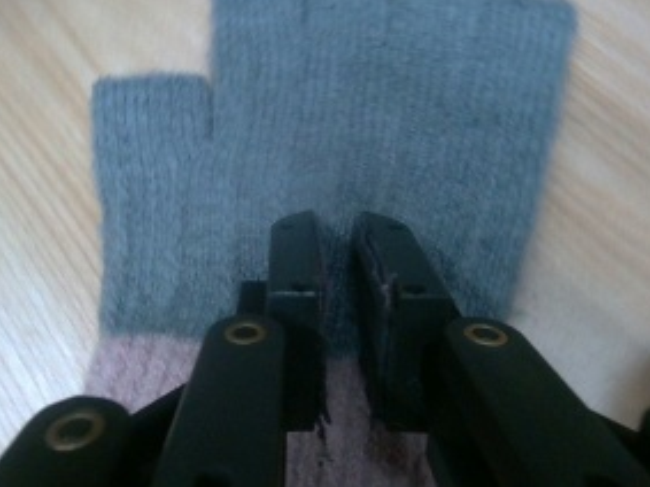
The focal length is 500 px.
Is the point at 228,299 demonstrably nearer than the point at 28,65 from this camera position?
Yes

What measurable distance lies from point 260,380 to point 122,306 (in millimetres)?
54

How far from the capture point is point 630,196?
126 mm

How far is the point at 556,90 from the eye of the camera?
0.405ft

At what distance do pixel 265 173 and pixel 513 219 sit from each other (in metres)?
0.06

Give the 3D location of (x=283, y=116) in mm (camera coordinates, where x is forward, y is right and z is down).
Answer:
(111, -9, -28)

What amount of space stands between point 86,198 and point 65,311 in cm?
2.8

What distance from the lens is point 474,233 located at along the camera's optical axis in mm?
102

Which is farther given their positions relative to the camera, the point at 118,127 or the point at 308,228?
the point at 118,127

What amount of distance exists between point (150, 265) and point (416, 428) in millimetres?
58

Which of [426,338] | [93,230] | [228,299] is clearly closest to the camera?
[426,338]

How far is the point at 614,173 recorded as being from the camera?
0.13 m

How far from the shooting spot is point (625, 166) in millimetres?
128

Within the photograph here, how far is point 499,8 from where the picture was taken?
11.9 cm

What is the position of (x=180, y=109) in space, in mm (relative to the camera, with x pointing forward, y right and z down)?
(109, -33, -30)

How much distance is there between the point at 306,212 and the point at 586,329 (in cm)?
6.9

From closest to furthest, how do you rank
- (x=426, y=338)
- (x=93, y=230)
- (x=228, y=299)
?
(x=426, y=338)
(x=228, y=299)
(x=93, y=230)

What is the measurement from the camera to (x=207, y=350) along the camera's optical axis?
0.216 feet

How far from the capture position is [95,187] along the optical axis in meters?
0.12

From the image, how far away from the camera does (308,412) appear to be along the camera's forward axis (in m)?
0.08

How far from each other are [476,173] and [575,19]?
6.6cm

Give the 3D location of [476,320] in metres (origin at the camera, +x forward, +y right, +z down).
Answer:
(0.074, 0.022, 0.011)
